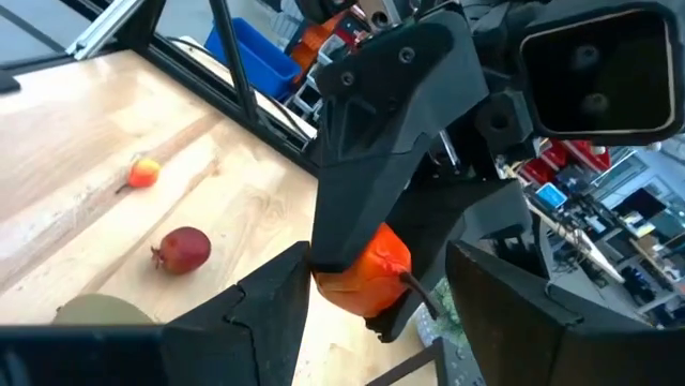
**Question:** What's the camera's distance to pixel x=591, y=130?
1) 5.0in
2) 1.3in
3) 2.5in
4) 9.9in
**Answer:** 1

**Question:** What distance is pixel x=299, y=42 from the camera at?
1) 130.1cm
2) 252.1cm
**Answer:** 2

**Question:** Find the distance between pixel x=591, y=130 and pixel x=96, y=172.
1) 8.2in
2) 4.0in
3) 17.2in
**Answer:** 3

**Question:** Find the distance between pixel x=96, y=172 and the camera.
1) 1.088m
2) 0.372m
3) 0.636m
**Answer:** 2

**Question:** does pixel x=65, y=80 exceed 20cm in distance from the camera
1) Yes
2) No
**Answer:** 1

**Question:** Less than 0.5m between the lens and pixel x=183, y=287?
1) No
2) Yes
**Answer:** 2

